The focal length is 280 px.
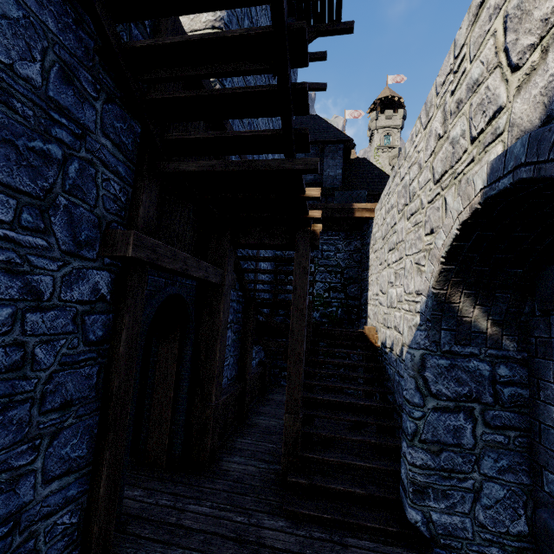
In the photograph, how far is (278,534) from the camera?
3.24m

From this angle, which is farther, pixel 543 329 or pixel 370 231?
pixel 370 231

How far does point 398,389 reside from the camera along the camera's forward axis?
496 centimetres

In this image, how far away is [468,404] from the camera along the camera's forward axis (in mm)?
3297

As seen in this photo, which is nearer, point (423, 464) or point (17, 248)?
point (17, 248)

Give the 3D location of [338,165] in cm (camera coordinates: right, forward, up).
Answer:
(334, 1494, 600)

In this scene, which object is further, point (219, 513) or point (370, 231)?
point (370, 231)

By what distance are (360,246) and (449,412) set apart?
24.2 ft

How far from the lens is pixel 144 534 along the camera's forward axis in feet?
10.2

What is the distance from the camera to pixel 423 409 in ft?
11.1

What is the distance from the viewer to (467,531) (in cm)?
313

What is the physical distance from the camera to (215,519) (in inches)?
134

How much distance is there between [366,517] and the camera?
3.52 m

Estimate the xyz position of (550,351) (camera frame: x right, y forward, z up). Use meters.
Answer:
(2.90, 2.94, -0.79)

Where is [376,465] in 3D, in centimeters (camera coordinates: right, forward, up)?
(147, 409, -278)

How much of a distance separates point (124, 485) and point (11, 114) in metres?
3.65

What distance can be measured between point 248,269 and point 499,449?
4630mm

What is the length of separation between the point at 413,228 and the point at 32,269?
4.82m

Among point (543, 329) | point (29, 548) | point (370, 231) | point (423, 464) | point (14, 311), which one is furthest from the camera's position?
point (370, 231)

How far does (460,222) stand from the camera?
2.71 m

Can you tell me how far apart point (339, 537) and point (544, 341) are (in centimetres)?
323

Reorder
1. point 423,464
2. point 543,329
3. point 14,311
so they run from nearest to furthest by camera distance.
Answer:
point 14,311, point 543,329, point 423,464

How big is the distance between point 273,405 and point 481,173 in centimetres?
722
